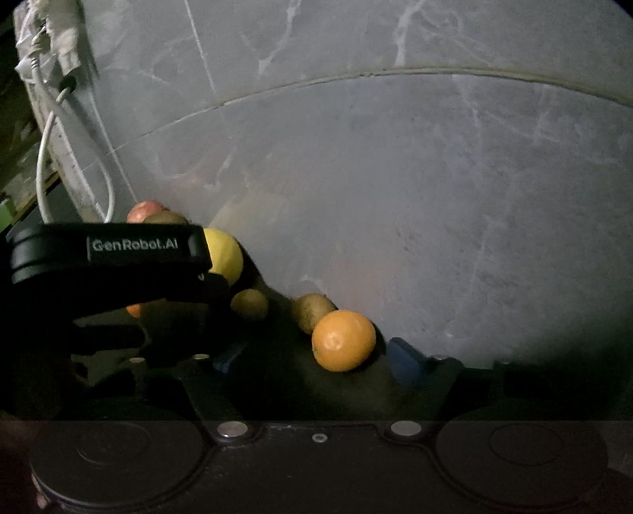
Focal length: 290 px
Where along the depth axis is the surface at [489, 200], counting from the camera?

Roughly 2.8 inches.

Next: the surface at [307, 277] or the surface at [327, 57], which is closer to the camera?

That's the surface at [327, 57].

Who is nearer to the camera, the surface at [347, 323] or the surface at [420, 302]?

The surface at [420, 302] is nearer the lens.

